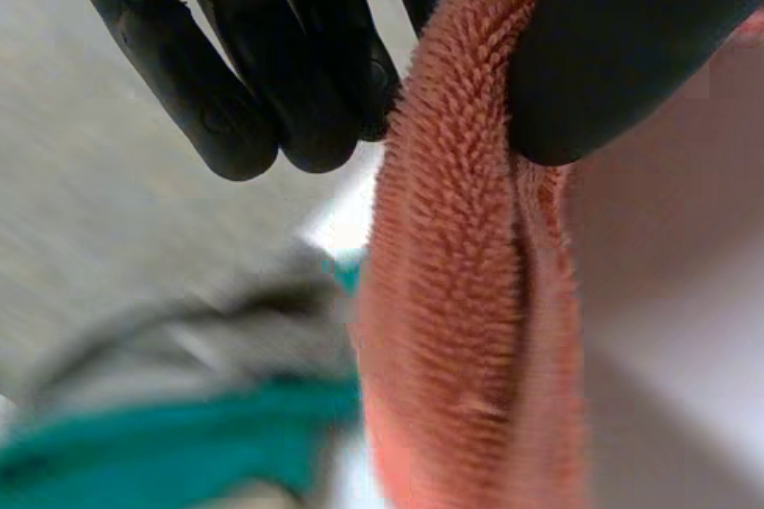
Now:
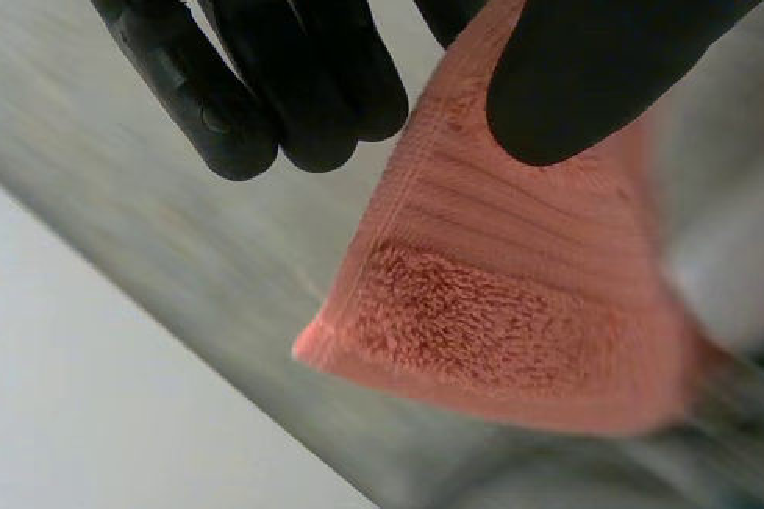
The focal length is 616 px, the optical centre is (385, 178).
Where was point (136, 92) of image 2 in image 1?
out of view
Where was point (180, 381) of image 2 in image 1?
out of view
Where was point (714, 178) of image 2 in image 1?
hidden
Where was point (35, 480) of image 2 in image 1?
out of view
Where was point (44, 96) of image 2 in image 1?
out of view
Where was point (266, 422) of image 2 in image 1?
out of view
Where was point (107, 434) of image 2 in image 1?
out of view
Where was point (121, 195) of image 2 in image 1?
out of view
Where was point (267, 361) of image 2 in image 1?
out of view
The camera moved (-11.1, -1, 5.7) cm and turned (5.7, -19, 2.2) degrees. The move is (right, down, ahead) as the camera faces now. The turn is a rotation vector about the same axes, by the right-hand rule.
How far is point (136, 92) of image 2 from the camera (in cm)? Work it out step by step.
Same point in image 1: out of view, so can't triangulate
Depth by eye ~ 57.9 cm
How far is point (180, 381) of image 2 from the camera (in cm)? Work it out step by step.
Same point in image 1: out of view, so can't triangulate
Depth by eye ~ 56.7 cm
